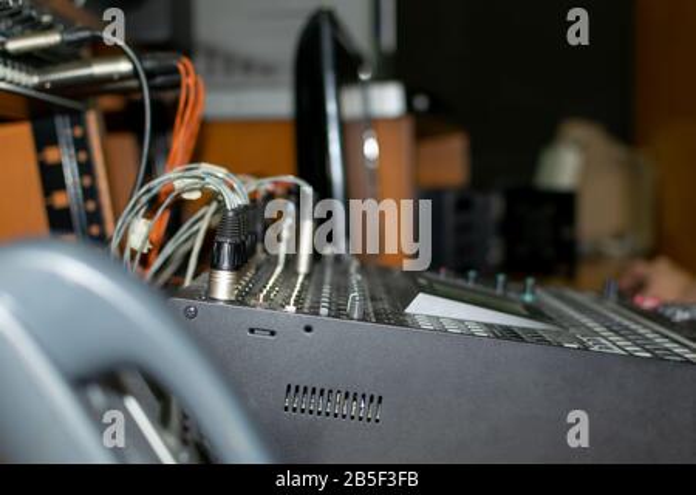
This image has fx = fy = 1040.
Please estimate the real-world length of the grille vent, taking its longest visible dimension. (Unit: mm) Tell me briefly.
=> 61 millimetres, roughly.
narrower than 9 millimetres, the cable bundle @ (181, 136)? True or false?
=> False.
The black cable @ (144, 102) — how wide is it in reality? (Unit: mm) Tell me briefly.
=> roughly 6 millimetres
